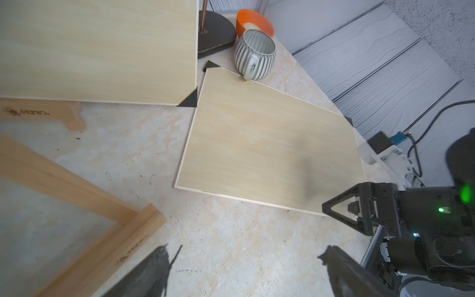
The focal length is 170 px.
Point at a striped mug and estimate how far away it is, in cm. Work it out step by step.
Pixel: (254, 54)
Endpoints: (246, 79), (262, 32)
Size in the image = √((262 - 246)² + (79 - 32)²) = 50 px
Physical size ≈ 11.4 cm
Depth = focal length · physical size / size in the image = 170 · 11.4 / 50 = 38.8 cm
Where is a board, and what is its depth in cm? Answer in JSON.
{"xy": [271, 149], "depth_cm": 36.7}
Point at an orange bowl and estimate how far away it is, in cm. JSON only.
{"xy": [248, 15], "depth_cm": 45.4}
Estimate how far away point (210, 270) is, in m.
0.24
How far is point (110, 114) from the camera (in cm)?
27.9
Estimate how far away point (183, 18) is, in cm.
20.6
